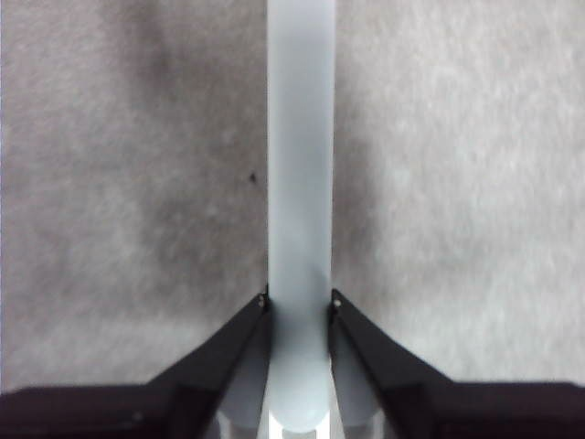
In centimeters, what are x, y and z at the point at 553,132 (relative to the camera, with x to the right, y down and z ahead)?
(11.7, -4.1, 19.2)

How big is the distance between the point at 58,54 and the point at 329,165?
0.13m

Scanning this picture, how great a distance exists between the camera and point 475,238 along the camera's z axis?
0.18 meters

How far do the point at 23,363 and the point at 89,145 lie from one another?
8.6 centimetres

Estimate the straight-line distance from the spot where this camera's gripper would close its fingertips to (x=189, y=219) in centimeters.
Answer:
6.3

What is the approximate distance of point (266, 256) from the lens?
169mm

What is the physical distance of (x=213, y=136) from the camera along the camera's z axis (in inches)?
6.90

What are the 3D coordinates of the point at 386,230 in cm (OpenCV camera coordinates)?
(3.7, 0.5, 17.6)

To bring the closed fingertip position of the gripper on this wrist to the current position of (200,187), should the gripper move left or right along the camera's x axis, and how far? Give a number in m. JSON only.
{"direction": "left", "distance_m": 0.041}

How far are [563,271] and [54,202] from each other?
8.48 inches

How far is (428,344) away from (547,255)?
0.07 meters

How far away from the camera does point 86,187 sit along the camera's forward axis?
0.17 meters

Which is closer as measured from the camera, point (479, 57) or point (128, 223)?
point (128, 223)

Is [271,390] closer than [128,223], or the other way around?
[271,390]

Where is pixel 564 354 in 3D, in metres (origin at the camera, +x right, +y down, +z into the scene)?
(0.114, 0.058, 0.180)

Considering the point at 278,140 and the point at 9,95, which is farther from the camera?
the point at 9,95

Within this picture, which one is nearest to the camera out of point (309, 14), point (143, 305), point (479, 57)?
point (309, 14)

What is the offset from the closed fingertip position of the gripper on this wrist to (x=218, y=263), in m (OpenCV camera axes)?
(-0.033, -0.009, 0.034)

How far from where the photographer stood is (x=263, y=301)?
12.1cm

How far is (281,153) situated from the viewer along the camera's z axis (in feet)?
0.36

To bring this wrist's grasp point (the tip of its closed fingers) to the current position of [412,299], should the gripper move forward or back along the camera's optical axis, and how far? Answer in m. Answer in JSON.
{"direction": "forward", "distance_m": 0.041}

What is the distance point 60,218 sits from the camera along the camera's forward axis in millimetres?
163

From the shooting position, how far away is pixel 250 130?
0.584ft

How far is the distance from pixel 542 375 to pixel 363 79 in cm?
15.0

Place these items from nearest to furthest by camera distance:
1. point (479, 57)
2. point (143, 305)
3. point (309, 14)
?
point (309, 14)
point (143, 305)
point (479, 57)

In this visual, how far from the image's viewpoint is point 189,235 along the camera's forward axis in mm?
167
